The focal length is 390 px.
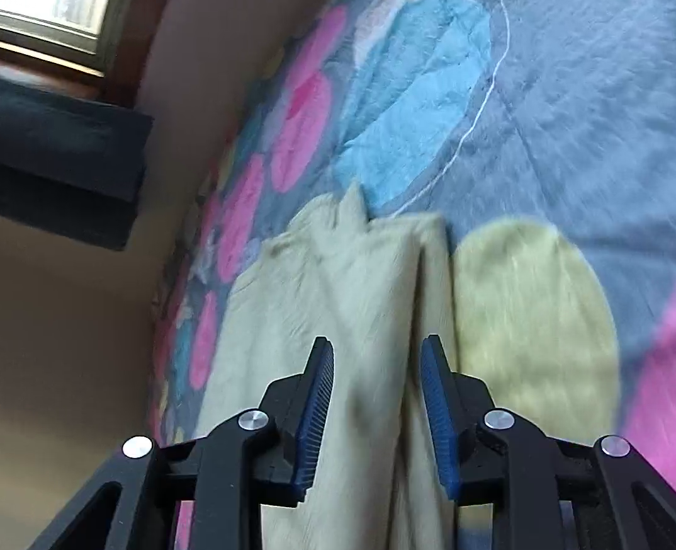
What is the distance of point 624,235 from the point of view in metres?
0.084

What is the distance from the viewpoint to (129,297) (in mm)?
1264

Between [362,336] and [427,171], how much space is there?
8.3cm

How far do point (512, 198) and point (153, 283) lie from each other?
4.103 feet

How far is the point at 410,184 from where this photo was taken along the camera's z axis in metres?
0.182

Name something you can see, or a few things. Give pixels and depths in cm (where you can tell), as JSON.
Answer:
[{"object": "quilt", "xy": [630, 96], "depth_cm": 8.6}, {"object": "dark rolled blind", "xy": [0, 146]}, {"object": "garment", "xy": [353, 285], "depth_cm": 16.5}]

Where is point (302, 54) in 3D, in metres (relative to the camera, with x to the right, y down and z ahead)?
(-0.049, -0.266, 0.416)

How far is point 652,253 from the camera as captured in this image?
0.075m

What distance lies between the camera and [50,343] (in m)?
1.103

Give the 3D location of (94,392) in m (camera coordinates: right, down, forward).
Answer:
(-0.871, 0.425, 1.136)

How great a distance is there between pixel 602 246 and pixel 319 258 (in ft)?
0.465

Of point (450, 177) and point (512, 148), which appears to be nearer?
point (512, 148)

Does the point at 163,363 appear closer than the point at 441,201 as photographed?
No

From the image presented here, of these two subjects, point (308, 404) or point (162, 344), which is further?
point (162, 344)

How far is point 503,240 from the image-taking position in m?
0.124

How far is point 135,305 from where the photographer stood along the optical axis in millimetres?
1319

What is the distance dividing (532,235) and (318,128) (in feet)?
0.760

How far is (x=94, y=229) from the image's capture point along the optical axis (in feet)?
2.314
